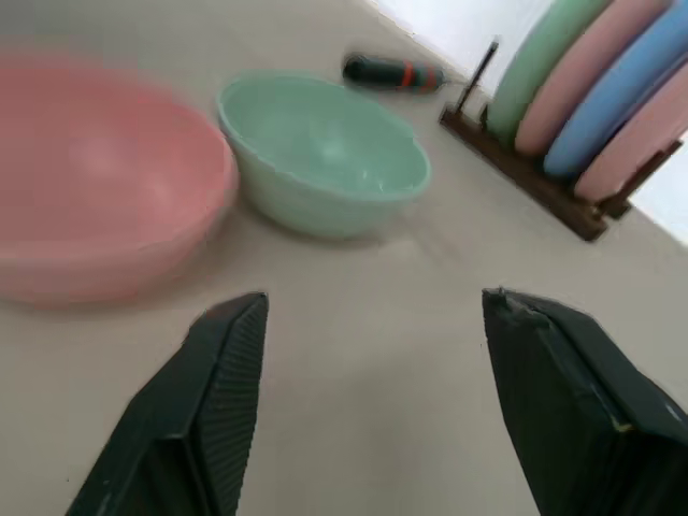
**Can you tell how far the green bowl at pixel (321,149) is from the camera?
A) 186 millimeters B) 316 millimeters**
B

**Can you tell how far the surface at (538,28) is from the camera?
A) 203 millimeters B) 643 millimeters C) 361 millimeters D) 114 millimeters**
C

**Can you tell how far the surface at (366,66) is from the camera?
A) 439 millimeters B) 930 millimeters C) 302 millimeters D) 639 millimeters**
A

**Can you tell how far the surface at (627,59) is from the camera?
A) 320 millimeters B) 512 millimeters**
A

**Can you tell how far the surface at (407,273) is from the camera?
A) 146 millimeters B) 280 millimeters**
B

